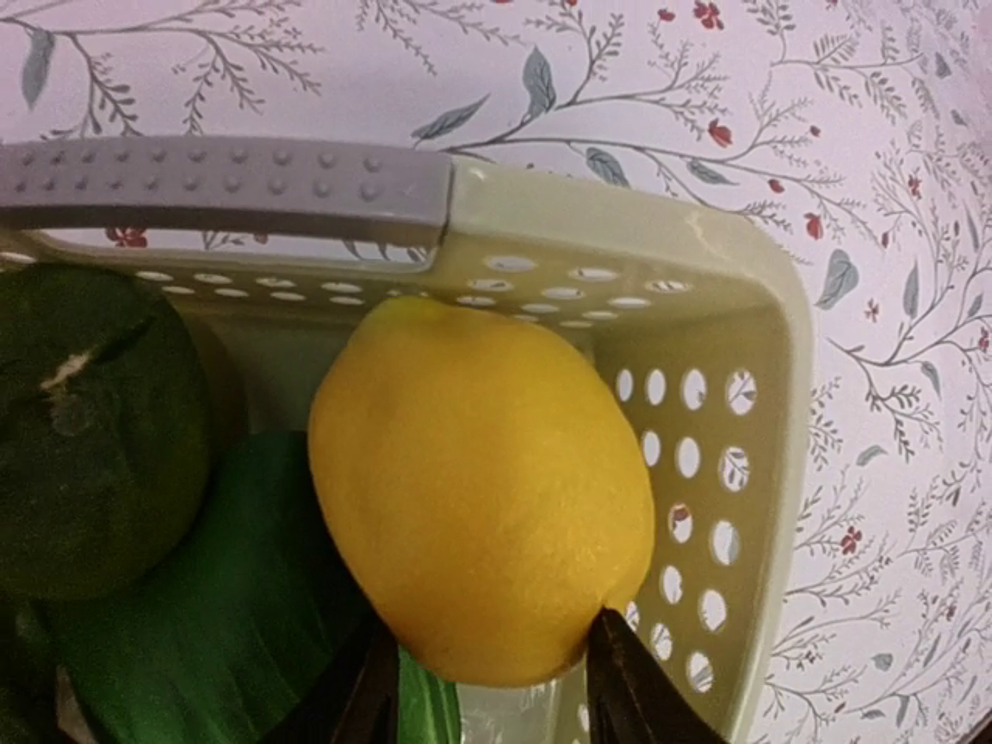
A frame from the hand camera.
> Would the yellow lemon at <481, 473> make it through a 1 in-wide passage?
no
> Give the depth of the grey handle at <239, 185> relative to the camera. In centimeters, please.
6.2 cm
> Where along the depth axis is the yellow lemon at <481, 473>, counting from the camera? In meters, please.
0.082 m
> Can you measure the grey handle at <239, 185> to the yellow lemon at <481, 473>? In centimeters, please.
5.6 cm
